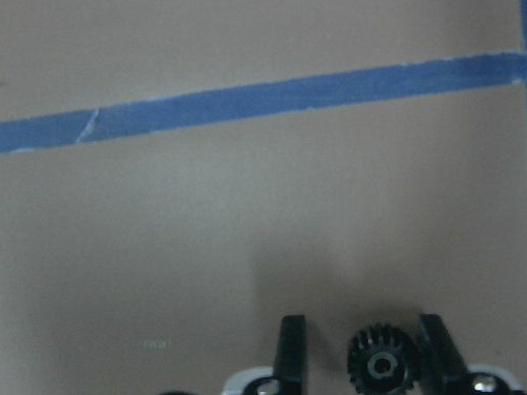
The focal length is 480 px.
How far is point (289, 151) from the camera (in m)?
0.15
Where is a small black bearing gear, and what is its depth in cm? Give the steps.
Location: (383, 356)
Edges: (348, 363), (418, 363)
Size in the image = 418 − 348 = 70 px
Physical size ≈ 2.2 cm
Distance = focal length × physical size / size in the image = 480 × 2.2 / 70 = 15.1 cm
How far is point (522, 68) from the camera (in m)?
0.14
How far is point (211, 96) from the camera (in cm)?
14.7
